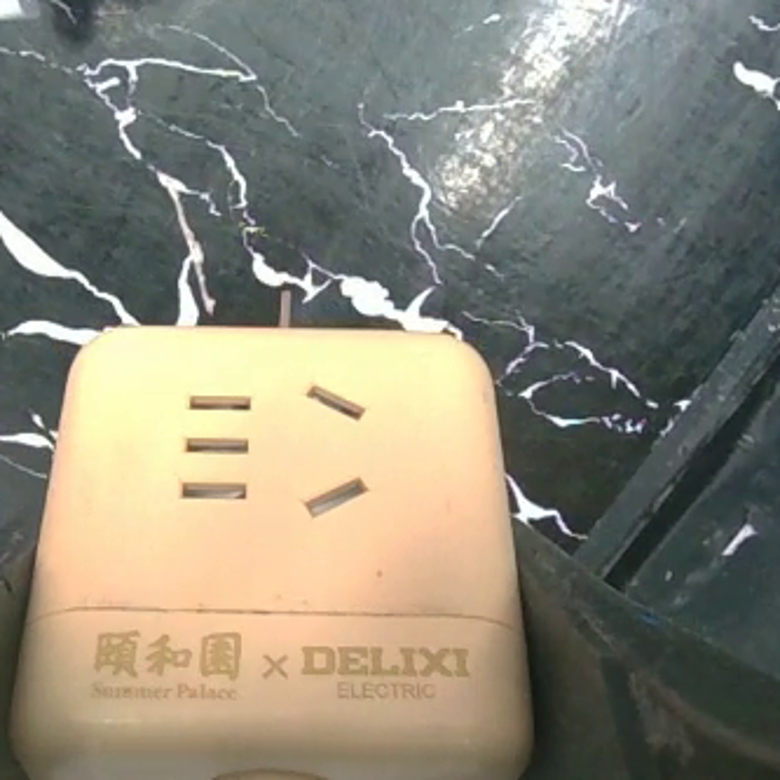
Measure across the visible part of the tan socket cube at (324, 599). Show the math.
Real size ≈ 5.2 cm
Edge pixels: (33, 594), (518, 603)
Apparent size = √((518 - 33)² + (603 - 594)²) = 485 px
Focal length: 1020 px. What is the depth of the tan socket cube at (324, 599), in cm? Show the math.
Distance from the camera = focal length × real size / apparent size = 1020 × 5.2 / 485 = 10.9 cm
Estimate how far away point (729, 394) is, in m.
0.28
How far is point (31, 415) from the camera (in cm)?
26.9
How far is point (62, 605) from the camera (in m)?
0.11
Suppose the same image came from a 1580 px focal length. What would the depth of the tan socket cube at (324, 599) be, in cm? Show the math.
Distance from the camera = focal length × real size / apparent size = 1580 × 5.2 / 485 = 16.9 cm
